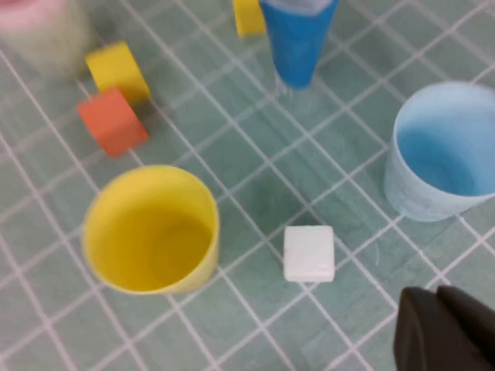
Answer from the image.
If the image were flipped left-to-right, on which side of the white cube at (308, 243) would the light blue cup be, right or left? left
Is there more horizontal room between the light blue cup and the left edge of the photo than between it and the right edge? yes
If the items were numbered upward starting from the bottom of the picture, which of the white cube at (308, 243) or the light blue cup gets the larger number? the light blue cup
